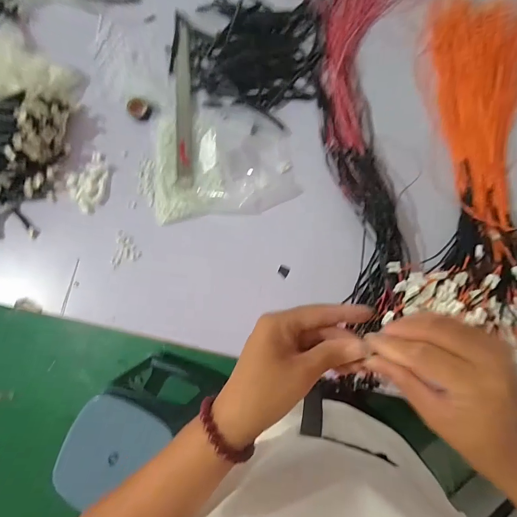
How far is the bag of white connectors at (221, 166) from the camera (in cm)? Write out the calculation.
Edges: (153, 188), (300, 188)
Physical span: about 25.0 cm
Apparent span = 300 - 153 = 147 px
Focal length: about 340 px
Depth = focal length * physical span / apparent span = 340 * 25.0 / 147 = 57.8 cm
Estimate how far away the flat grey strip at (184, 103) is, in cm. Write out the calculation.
Edges: (182, 20), (185, 187)
Physical span: about 30.3 cm
Apparent span = sqrt((185 - 182)^2 + (187 - 20)^2) = 167 px
Depth = focal length * physical span / apparent span = 340 * 30.3 / 167 = 61.7 cm
